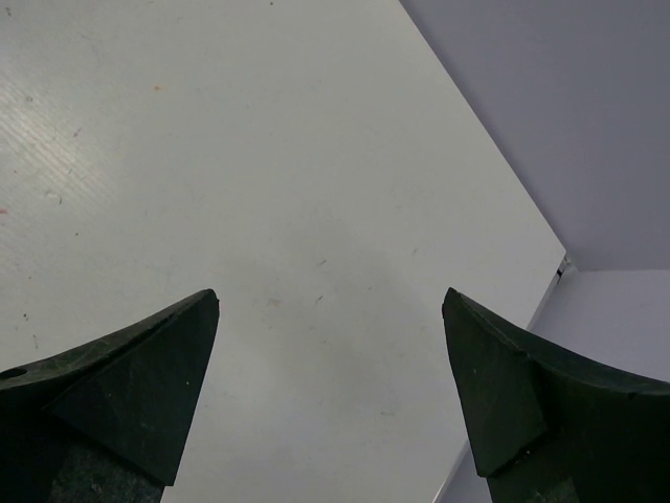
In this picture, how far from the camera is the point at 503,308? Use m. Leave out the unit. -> 0.545
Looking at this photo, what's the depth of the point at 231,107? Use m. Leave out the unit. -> 0.380
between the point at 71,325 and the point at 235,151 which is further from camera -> point at 235,151
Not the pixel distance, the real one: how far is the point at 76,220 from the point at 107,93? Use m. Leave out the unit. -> 0.105
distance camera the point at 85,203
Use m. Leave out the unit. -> 0.318
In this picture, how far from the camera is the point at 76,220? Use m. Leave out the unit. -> 0.315
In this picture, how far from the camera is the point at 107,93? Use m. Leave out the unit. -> 0.329
